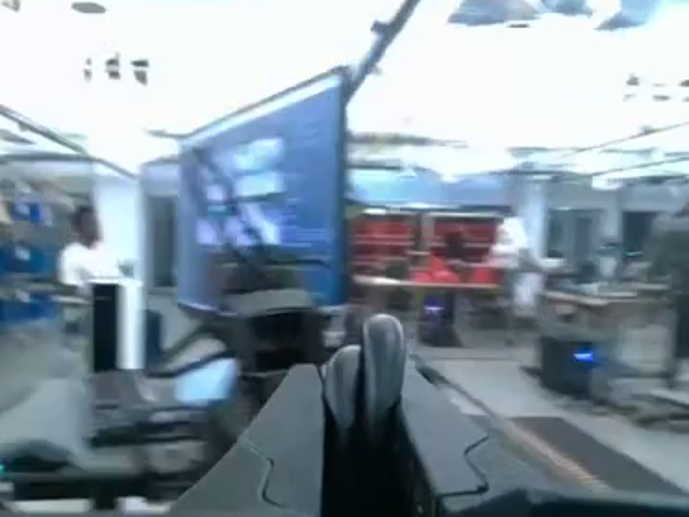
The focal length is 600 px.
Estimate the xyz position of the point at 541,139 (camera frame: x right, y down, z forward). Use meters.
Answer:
(1.563, -0.946, 5.058)

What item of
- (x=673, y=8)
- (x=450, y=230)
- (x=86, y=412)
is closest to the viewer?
(x=86, y=412)

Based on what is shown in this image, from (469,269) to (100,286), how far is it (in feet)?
13.197

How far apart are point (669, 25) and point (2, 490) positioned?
4894 millimetres

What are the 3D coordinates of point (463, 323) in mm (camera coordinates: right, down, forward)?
(1033, 577, 5394)

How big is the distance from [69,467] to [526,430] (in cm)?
374.0

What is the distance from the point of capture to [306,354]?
41.5cm

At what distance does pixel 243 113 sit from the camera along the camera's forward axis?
1103mm

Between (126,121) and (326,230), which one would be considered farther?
(126,121)

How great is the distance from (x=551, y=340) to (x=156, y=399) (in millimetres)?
4581

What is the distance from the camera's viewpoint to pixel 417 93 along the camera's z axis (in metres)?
5.023

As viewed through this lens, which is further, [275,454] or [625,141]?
[625,141]

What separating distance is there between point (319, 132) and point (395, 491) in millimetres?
833

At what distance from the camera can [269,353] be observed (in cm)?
42.4

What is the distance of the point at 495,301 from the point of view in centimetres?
537.4

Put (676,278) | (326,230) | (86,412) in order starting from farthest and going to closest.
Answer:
(676,278) → (86,412) → (326,230)

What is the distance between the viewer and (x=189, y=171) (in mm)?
1339

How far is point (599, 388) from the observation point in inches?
193.92

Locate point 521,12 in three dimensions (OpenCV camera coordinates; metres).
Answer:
(1.140, -1.609, 4.138)

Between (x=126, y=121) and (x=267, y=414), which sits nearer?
(x=267, y=414)

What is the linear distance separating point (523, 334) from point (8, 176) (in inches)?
177.56

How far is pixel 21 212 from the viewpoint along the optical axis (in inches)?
179.75

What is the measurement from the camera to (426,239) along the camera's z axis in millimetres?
5298
